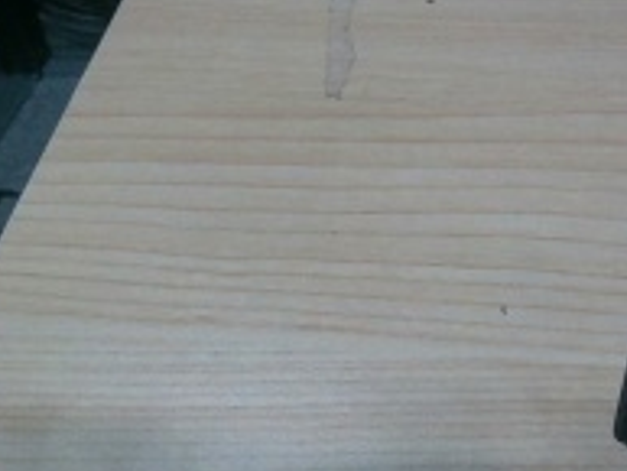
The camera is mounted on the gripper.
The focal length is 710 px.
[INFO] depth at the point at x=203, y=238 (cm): 17.2
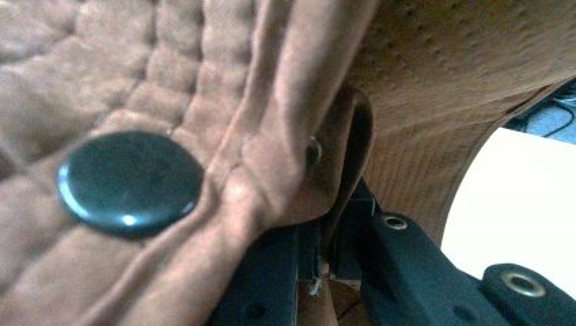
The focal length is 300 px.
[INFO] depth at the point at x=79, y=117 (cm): 6.7
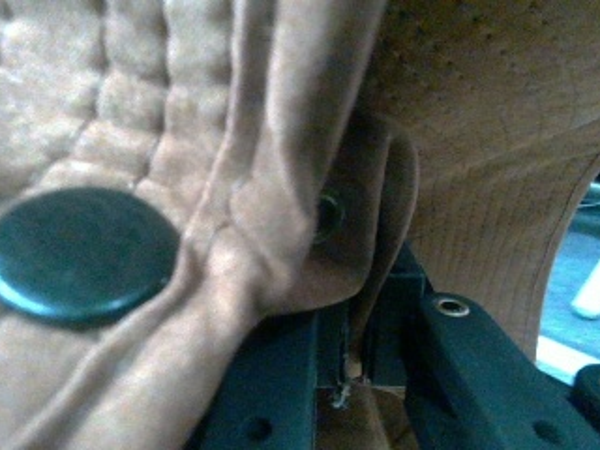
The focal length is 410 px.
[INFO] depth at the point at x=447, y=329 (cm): 6.9
